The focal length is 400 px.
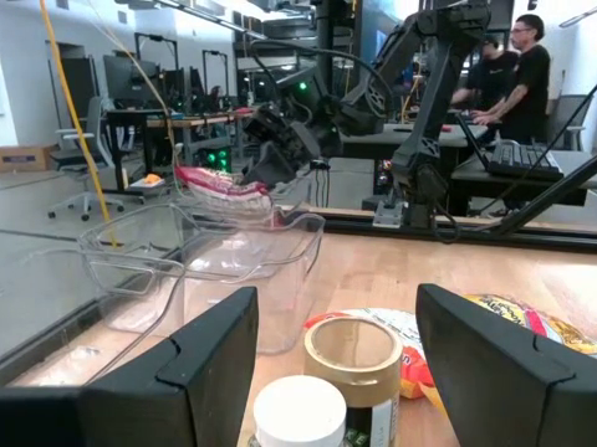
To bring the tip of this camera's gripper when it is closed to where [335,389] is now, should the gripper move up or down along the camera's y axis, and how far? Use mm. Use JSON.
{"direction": "down", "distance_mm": 62}

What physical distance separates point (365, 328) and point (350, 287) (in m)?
0.30

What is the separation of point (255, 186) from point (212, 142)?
4689mm

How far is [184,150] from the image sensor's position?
15.532 ft

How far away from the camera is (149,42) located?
4840 millimetres

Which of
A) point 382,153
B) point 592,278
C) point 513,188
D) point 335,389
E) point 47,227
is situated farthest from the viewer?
point 47,227

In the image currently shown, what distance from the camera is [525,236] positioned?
0.70m

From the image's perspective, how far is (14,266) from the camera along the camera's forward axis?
272.6 centimetres

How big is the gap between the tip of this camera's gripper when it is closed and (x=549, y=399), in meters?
0.06

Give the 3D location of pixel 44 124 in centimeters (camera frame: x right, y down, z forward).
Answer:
(-365.5, -142.1, 574.0)

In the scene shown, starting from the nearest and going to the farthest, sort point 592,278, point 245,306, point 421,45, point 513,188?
point 245,306 < point 592,278 < point 421,45 < point 513,188

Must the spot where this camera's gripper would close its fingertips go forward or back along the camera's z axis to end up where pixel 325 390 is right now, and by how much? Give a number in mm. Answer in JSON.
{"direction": "forward", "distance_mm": 88}

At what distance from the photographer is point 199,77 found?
4926 mm

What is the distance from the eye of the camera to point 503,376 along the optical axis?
0.222ft

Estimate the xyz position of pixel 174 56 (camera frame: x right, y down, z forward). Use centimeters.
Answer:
(-146.4, -197.9, 476.0)

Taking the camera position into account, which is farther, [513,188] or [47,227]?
[47,227]

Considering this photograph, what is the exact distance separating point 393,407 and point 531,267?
0.49m

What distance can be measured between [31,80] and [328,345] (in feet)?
22.16

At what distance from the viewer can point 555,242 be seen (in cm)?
68.1

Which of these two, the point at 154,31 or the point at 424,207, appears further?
the point at 154,31

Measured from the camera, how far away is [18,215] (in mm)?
3827

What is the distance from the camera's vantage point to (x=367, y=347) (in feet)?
0.81

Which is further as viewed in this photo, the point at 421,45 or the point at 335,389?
the point at 421,45

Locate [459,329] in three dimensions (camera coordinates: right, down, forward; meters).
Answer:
(0.033, 0.022, 0.082)

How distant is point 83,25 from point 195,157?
2.21 metres

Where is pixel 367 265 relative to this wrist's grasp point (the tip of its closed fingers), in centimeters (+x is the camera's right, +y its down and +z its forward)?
(9.8, 4.5, 52.0)

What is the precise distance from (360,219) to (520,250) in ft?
0.95
